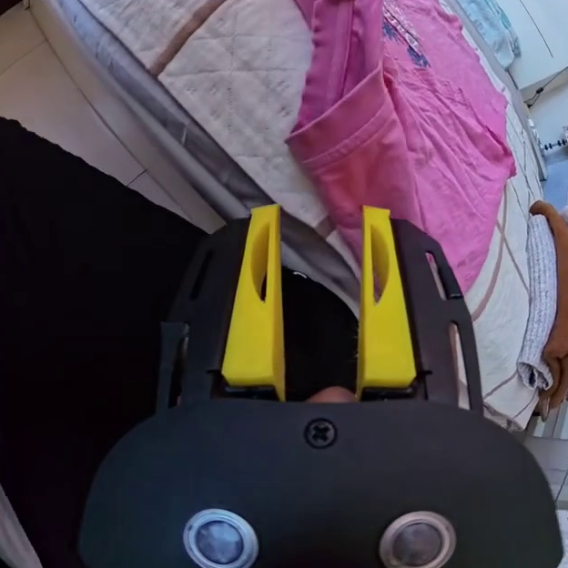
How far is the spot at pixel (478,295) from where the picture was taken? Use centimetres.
Close to 20.7 centimetres.

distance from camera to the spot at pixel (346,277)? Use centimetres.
Estimated at 18.7 centimetres.

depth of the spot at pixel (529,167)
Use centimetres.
44.4 centimetres or so.

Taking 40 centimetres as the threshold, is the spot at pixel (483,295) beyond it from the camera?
no

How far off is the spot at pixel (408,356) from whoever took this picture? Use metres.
Looks like 0.064 metres.

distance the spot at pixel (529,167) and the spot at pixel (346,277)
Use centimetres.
That's roughly 75.0 centimetres.

